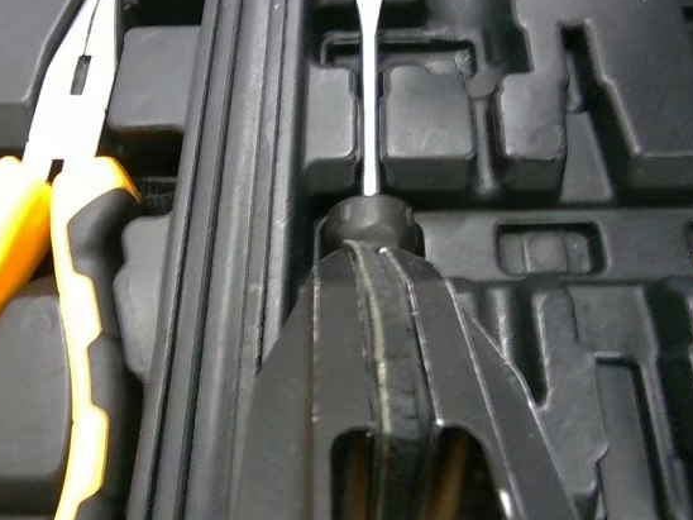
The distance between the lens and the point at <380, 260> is 0.084 meters.
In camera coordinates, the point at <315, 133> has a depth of 0.113 meters.
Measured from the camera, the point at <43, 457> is 0.091 meters away.
